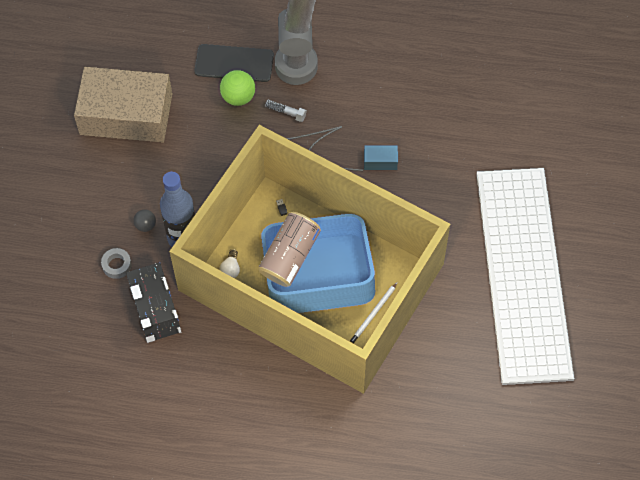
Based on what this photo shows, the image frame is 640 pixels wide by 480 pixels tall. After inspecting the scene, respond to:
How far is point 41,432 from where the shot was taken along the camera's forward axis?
8.710 feet

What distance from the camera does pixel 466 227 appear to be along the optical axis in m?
2.829

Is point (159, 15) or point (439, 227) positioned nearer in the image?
point (439, 227)

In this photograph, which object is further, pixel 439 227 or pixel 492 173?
pixel 492 173

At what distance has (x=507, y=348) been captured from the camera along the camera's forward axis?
270.5 centimetres

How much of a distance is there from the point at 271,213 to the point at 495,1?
0.667 metres

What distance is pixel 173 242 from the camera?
9.138ft

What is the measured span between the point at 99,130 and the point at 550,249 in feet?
2.950

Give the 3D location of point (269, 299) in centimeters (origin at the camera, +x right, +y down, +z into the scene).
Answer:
(-8.8, 10.3, 258.0)

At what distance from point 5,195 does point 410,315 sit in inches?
32.09

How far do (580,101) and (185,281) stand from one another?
0.872 m

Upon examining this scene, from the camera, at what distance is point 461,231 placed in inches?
111.22

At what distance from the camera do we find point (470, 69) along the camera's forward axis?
2.983 metres

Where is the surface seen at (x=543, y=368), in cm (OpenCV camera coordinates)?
(40.4, 23.2, 268.5)

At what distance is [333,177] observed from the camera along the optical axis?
2.712 metres

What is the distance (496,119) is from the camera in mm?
2932
